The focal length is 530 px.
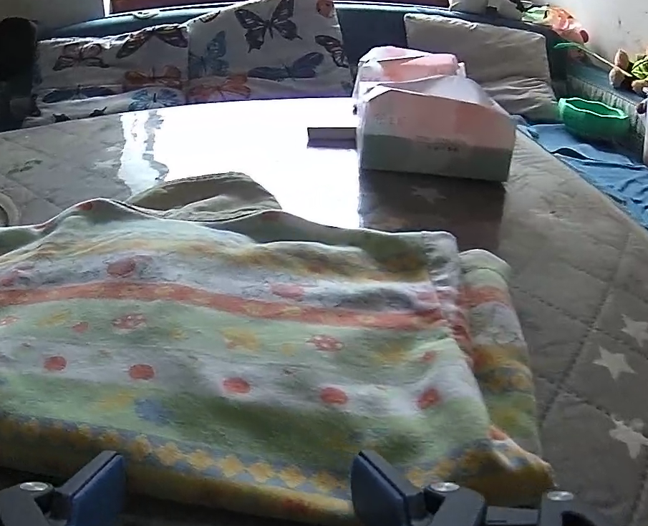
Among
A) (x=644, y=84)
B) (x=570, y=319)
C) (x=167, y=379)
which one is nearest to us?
(x=167, y=379)

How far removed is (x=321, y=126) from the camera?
48.0 cm

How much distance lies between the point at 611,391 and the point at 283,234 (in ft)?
0.59

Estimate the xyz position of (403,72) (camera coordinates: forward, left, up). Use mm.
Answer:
(537, -89, 202)

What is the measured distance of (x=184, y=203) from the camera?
325 millimetres

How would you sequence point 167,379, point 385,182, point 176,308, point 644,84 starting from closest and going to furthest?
point 167,379, point 176,308, point 385,182, point 644,84

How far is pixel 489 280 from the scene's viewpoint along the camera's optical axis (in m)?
0.24

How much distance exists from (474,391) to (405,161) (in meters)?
0.26

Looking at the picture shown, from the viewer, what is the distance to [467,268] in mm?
254

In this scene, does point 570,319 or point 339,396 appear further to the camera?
point 570,319

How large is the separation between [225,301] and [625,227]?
310 mm

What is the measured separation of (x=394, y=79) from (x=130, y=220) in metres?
0.36

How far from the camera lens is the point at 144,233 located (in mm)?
262

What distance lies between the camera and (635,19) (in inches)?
67.28

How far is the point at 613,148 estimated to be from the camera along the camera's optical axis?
1.58m

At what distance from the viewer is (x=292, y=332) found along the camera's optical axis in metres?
0.21

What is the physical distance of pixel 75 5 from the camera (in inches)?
70.72

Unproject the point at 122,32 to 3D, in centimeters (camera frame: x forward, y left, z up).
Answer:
(180.1, 72.6, 90.9)

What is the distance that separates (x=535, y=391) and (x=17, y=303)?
0.778ft

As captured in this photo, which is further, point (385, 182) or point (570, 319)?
point (385, 182)

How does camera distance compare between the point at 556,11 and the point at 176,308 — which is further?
the point at 556,11

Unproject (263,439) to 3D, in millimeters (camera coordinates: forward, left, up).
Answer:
(167, 19, -58)

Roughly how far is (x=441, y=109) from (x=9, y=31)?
1.88 meters
